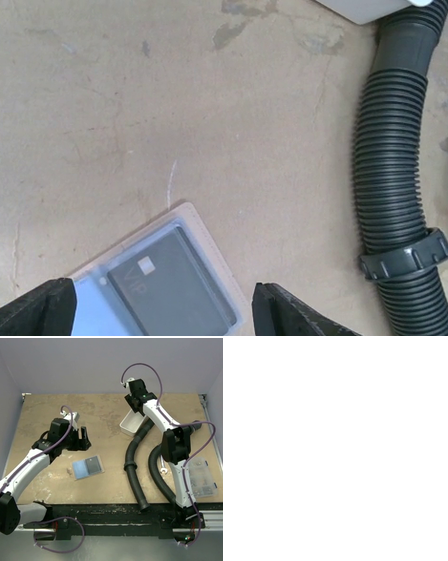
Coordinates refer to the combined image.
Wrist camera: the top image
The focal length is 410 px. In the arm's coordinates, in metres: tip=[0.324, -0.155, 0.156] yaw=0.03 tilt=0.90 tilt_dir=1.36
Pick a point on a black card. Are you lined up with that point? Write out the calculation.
Black card: at (170, 296)
Spot straight below the gripper: (112, 261)
Offset right in the image ≈ 0.041 m
Offset up in the image ≈ -0.025 m
Image right, in the arm's axes = (cos(yaw), sin(yaw)) = (cos(0.03), sin(0.03)) = (1.000, 0.030)
Image up, in the arm's axes = (-sin(yaw), cos(yaw)) = (-0.030, 1.000)
Move = offset right × image right + offset up × image up = 0.041 × (1.000, 0.030) + (-0.025) × (-0.030, 1.000) = (0.042, -0.024) m
New position = tip + move = (0.324, -0.155) + (0.042, -0.024) = (0.366, -0.179) m
Length of the move = √(0.042² + (-0.024)²) = 0.048 m
Lined up (within 0.02 m)? 0.048 ≥ 0.02, so no
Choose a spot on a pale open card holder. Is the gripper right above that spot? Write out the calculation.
Pale open card holder: at (203, 251)
Spot straight below the gripper: (112, 261)
Offset right in the image ≈ 0.067 m
Offset up in the image ≈ 0.006 m
Image right, in the arm's axes = (cos(yaw), sin(yaw)) = (cos(0.03), sin(0.03)) = (1.000, 0.030)
Image up, in the arm's axes = (-sin(yaw), cos(yaw)) = (-0.030, 1.000)
Move = offset right × image right + offset up × image up = 0.067 × (1.000, 0.030) + 0.006 × (-0.030, 1.000) = (0.067, 0.008) m
New position = tip + move = (0.324, -0.155) + (0.067, 0.008) = (0.391, -0.147) m
Length of the move = √(0.067² + 0.008²) = 0.067 m
Lined up (within 0.02 m)? 0.067 ≥ 0.02, so no
